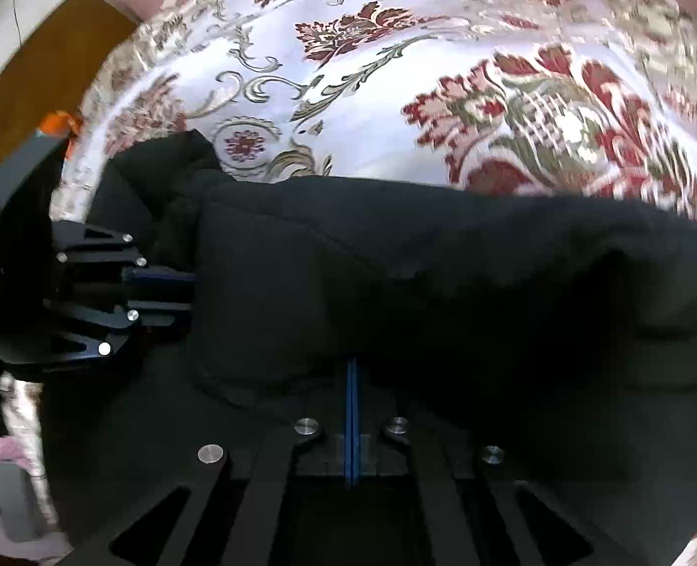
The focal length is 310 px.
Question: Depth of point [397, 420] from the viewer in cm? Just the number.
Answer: 8.2

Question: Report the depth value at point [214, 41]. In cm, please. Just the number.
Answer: 28.1

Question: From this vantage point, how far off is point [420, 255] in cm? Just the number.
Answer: 9.6

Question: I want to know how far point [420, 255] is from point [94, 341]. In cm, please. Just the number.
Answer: 15.7

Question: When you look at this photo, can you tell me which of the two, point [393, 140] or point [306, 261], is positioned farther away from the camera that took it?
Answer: point [393, 140]

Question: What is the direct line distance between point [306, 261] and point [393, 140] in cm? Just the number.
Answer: 8.6

